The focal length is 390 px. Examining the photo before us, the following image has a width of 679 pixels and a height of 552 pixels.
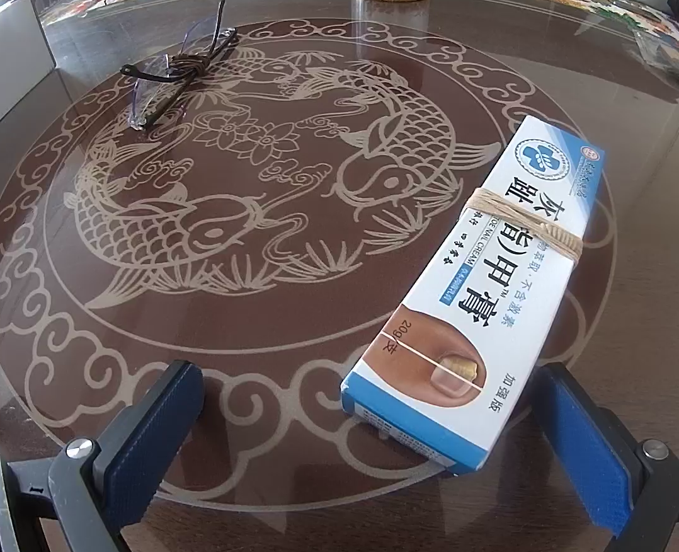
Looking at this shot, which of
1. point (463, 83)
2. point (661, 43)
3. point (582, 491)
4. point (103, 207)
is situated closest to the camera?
point (582, 491)

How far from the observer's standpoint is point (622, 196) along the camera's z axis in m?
0.152

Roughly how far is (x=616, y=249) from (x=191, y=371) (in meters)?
0.170

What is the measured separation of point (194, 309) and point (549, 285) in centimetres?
11.8

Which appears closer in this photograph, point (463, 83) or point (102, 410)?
point (102, 410)

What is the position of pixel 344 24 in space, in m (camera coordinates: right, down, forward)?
(0.001, -0.201, 0.265)

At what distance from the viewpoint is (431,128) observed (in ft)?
0.595

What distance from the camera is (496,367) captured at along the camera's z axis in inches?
3.62

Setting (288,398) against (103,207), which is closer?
(288,398)

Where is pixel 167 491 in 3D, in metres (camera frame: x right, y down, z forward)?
(-0.054, 0.067, 0.098)

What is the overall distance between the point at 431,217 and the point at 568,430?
0.095 m

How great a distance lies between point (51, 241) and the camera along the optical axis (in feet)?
0.511

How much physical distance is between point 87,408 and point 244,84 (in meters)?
0.198

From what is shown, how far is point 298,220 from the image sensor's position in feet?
0.498

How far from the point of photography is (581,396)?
0.086 m

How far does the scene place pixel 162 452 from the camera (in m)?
0.087

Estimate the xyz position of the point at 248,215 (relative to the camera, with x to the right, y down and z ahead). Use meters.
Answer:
(-0.038, -0.025, 0.155)

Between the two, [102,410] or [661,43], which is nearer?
[102,410]

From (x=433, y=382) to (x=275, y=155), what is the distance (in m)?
0.129

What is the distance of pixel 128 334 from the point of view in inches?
5.05

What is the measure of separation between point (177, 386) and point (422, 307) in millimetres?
72

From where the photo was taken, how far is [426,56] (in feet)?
0.746

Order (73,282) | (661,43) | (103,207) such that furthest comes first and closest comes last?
1. (661,43)
2. (103,207)
3. (73,282)
